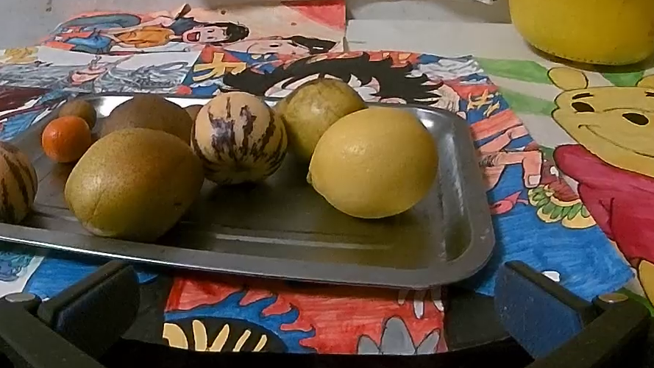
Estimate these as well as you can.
**Question:** Which is it in the photo: is the yellow bowl @ (574,15) to the left or to the right of the metal tray @ (275,228)?
A) left
B) right
**Answer:** B) right

**Question:** Imagine someone sliding the yellow bowl @ (574,15) over to the lemon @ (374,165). Right or left, in the image?
A) left
B) right
**Answer:** A) left

**Question:** Depth check: is the yellow bowl @ (574,15) closer to or farther from the camera than the metal tray @ (275,228) is? Select closer or farther.
A) farther
B) closer
**Answer:** A) farther

**Question:** Quick check: is the lemon too wide for fingers that open to 10 centimetres?
A) Yes
B) No
**Answer:** B) No

